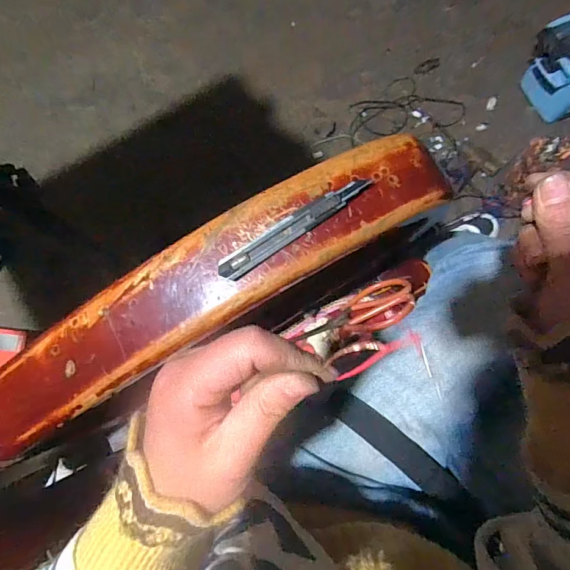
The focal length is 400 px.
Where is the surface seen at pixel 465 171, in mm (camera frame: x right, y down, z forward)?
(422, -265, 946)

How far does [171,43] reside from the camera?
3.414 feet

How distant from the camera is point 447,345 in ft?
1.42

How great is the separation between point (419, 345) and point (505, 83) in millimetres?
884

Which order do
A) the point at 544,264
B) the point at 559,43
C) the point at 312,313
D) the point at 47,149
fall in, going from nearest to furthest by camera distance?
the point at 544,264
the point at 312,313
the point at 559,43
the point at 47,149

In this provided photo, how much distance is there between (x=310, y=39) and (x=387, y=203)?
0.90 meters

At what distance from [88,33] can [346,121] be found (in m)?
0.74

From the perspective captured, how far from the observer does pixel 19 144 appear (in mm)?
995

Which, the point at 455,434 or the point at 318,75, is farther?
the point at 318,75

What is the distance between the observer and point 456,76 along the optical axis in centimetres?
101.9

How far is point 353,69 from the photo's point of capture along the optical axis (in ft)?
3.48

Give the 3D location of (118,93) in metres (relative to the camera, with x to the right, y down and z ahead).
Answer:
(-0.429, -0.493, 1.038)

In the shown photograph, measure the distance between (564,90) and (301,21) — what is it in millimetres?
641

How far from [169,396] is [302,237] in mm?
199

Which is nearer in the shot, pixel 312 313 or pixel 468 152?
pixel 312 313

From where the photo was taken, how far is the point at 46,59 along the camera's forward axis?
1.08 m

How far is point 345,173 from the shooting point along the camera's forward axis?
361 mm

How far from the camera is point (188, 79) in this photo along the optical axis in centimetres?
103.2

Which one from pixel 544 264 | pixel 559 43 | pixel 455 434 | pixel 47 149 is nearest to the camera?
pixel 544 264

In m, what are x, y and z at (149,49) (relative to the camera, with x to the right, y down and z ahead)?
(-0.351, -0.611, 1.049)

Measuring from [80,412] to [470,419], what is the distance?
1.301ft

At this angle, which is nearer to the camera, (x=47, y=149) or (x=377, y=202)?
(x=377, y=202)

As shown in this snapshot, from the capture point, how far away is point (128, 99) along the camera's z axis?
103.0 cm
